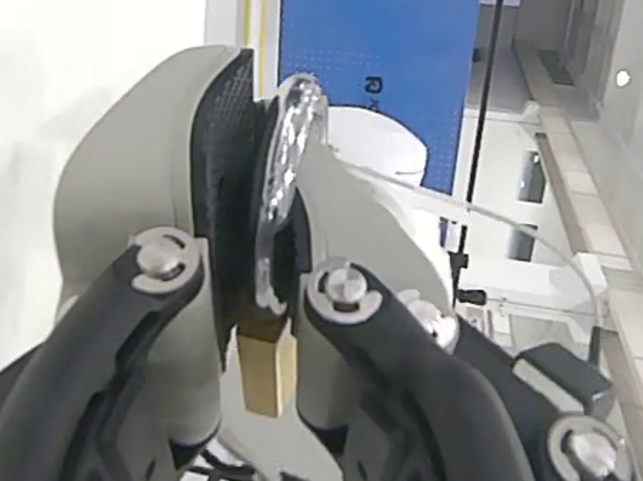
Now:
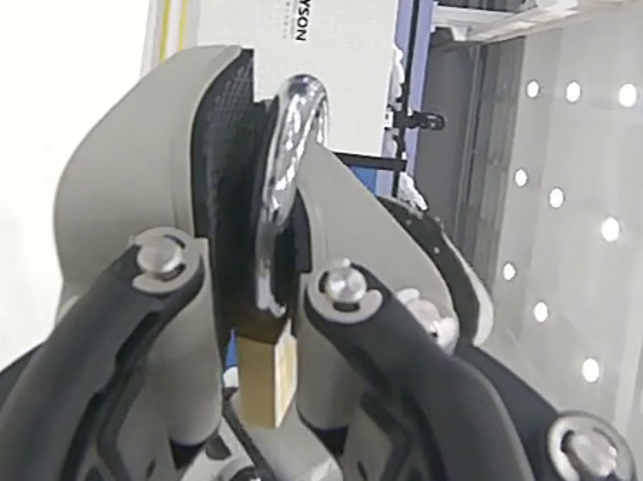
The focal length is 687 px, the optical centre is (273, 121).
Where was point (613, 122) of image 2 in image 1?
out of view
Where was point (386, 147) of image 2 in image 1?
out of view
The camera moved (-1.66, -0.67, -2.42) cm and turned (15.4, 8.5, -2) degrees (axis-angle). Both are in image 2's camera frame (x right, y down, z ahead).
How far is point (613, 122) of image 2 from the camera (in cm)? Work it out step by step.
Same point in image 1: out of view, so can't triangulate
Depth by eye ~ 559.6 cm
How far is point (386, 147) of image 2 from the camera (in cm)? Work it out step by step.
Same point in image 1: out of view, so can't triangulate
Depth by eye ~ 366.0 cm
